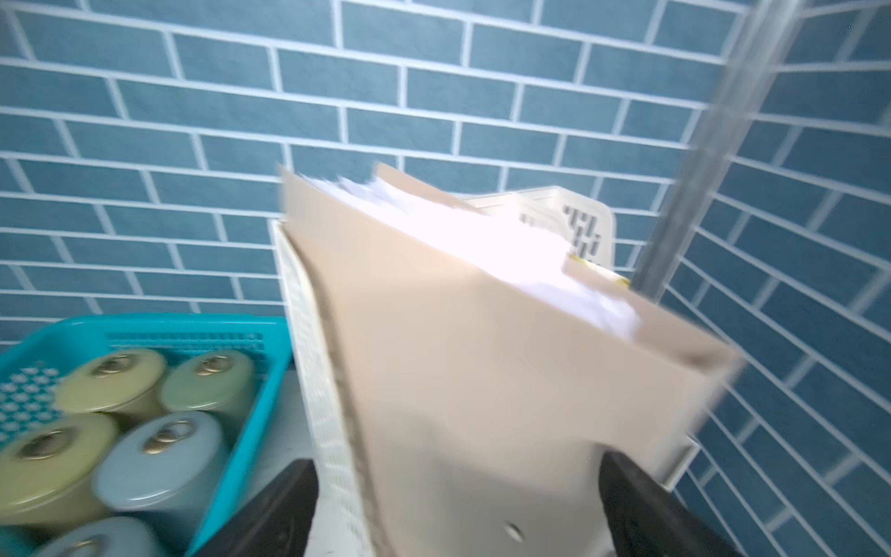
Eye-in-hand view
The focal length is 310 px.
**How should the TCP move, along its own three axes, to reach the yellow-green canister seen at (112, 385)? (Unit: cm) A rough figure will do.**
You'd move 34 centimetres to the left, 14 centimetres down and 18 centimetres forward.

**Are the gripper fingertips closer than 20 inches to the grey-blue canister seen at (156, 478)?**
yes

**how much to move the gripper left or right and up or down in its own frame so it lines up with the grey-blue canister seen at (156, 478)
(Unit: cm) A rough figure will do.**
The sideways and vertical offset from the gripper's axis to the grey-blue canister seen at (156, 478) is 24 centimetres to the left and 16 centimetres down.

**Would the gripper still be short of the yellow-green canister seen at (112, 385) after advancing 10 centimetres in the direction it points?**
yes

